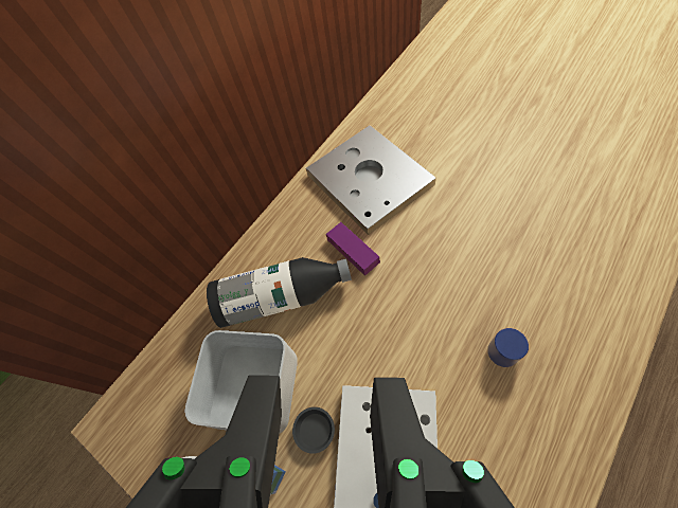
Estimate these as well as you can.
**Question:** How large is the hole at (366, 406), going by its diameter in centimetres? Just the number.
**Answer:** 1.0

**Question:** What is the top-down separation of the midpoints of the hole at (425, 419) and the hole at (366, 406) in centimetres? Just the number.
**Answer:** 6.8

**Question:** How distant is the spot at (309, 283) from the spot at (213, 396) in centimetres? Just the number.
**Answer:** 18.9

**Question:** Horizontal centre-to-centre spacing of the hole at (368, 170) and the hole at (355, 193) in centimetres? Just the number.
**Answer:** 4.9

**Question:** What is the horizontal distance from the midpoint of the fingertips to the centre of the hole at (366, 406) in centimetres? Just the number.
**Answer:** 4.2

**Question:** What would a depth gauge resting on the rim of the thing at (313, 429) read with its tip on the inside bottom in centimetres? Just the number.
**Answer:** 1.0

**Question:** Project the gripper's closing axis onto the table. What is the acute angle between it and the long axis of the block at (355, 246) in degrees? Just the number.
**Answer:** 48

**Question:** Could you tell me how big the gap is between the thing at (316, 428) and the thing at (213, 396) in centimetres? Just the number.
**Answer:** 1.0

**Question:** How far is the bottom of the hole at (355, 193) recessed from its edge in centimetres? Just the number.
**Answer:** 0.5

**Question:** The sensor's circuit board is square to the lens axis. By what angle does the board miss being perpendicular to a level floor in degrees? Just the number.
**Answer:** 61

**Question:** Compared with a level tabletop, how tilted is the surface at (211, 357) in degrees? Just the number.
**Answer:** 90

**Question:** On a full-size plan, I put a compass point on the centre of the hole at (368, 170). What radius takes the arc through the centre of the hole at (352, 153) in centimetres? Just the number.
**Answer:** 4.7

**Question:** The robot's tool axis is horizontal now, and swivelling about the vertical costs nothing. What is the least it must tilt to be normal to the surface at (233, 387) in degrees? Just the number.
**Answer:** 90

